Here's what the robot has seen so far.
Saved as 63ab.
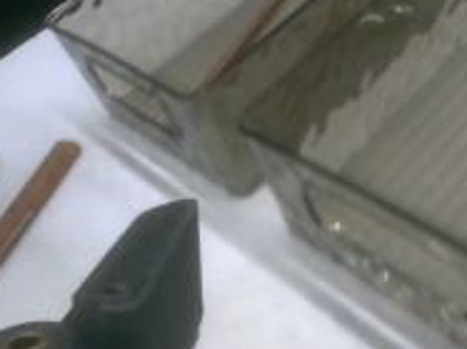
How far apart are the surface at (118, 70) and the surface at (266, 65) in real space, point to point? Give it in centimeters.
8.2cm

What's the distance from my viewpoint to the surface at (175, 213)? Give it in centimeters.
9.2cm

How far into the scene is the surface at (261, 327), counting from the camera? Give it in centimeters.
24.9cm

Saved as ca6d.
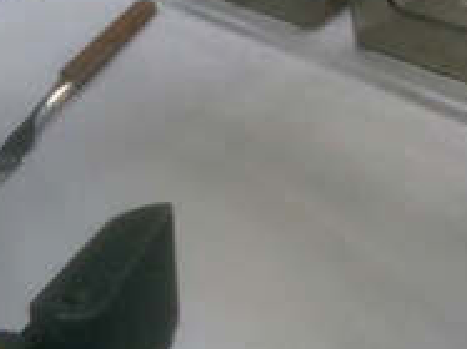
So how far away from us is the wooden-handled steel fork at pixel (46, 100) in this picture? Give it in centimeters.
35.7cm

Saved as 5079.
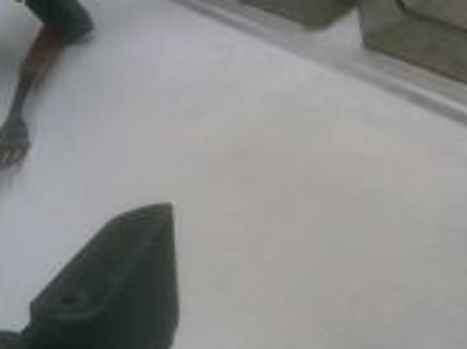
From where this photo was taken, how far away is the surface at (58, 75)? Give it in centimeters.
37.0cm

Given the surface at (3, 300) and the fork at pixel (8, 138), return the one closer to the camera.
the surface at (3, 300)

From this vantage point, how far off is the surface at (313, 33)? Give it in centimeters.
33.3cm

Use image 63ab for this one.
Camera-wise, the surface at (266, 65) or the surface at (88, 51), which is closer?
the surface at (266, 65)

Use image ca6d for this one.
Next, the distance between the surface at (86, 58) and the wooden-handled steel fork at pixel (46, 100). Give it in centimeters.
3.8cm

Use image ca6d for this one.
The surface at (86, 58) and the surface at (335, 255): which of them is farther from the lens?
the surface at (86, 58)

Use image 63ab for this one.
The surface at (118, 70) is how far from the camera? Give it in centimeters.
29.8cm

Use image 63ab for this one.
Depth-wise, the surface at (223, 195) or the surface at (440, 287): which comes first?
the surface at (440, 287)

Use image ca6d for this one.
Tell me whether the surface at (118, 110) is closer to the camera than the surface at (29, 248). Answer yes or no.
no

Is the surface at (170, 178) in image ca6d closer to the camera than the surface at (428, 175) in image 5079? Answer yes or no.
no

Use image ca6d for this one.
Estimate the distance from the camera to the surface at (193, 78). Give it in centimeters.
33.6cm

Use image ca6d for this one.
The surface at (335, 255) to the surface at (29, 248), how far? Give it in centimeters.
14.6cm

